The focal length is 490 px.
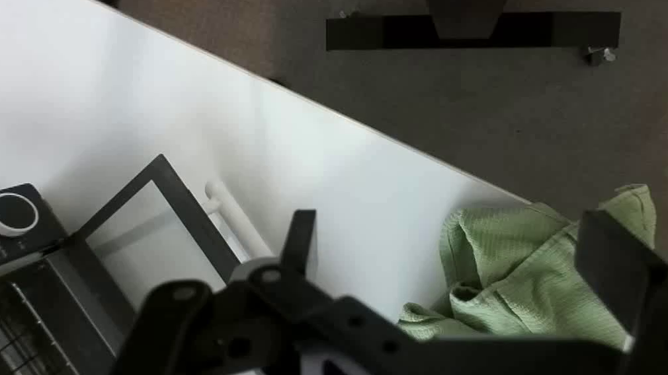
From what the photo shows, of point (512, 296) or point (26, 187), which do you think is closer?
point (512, 296)

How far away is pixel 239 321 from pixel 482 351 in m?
0.05

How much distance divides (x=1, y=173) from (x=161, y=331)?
23.35 inches

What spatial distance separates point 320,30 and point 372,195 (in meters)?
0.86

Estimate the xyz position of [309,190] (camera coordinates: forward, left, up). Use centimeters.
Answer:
(48.1, 2.4, -0.3)

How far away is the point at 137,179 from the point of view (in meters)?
0.47

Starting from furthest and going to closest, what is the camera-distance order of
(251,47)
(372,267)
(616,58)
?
(251,47) → (616,58) → (372,267)

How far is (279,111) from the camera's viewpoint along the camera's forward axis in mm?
475

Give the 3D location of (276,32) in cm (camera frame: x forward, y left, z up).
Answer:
(125.4, 14.9, 40.2)

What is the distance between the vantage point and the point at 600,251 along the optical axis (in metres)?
0.14

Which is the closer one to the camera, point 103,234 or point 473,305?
point 473,305

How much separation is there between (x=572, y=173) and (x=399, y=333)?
1.17 m

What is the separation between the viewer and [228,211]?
471mm

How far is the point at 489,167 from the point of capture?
116.7 centimetres

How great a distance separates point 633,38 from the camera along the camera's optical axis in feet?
3.42

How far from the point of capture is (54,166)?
556 millimetres

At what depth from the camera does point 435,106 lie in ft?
3.87

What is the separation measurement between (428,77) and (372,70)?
0.469 ft

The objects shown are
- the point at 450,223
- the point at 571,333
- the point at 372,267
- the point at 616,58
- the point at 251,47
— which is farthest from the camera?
the point at 251,47

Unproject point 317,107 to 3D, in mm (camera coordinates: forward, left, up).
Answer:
(467, 16, 77)

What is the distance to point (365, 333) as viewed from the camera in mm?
89

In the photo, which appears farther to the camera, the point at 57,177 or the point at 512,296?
the point at 57,177

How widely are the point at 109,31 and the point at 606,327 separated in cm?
53.7
